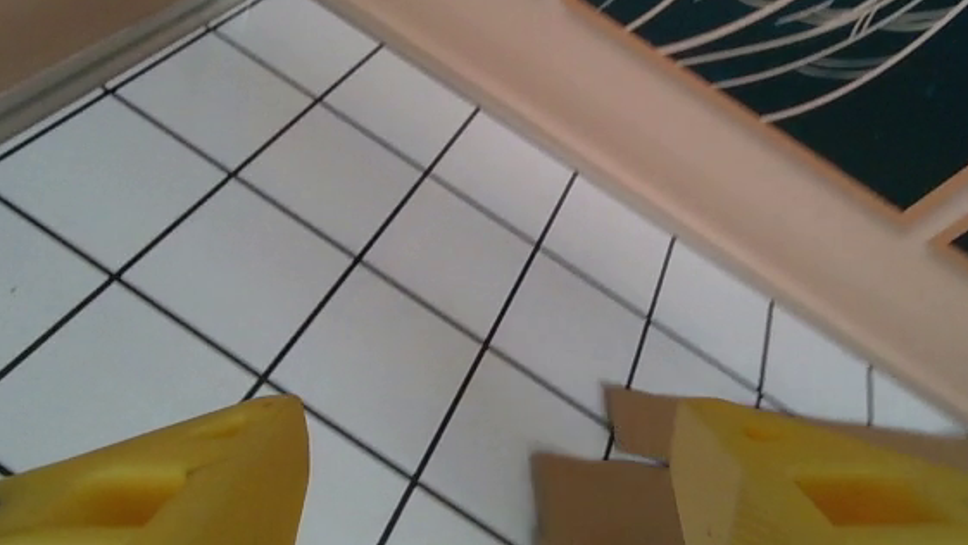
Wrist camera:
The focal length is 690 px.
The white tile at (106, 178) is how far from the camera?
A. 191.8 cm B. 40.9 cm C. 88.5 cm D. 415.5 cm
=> B
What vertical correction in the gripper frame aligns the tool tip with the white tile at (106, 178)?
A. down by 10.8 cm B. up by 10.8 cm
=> A
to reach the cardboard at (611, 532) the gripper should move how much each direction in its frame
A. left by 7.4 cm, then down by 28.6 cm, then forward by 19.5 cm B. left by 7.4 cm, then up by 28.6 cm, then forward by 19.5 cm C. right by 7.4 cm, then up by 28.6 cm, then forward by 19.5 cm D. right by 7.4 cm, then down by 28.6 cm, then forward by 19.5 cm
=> D
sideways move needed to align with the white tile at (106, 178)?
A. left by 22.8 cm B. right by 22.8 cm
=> A
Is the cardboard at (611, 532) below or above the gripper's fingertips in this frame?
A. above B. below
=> B
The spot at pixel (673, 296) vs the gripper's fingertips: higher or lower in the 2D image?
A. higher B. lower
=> A
